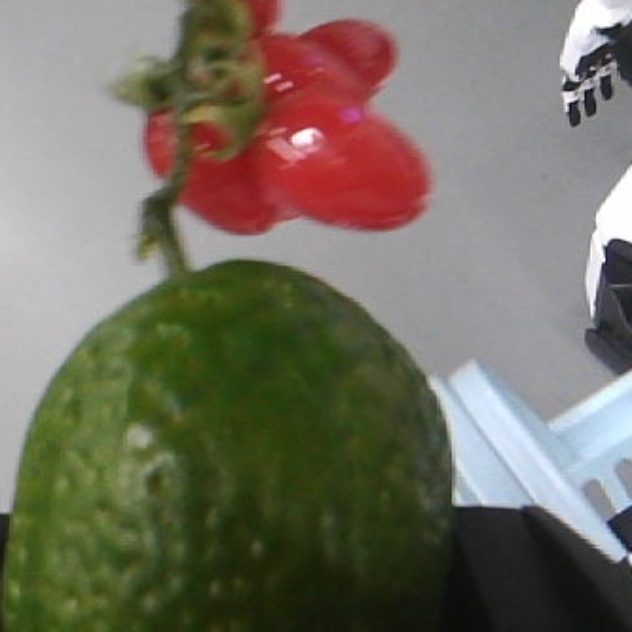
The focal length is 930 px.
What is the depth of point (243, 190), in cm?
18.7
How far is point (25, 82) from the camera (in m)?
1.53
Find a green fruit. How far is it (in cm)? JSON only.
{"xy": [223, 576], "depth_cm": 9.0}
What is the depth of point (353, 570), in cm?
9.4
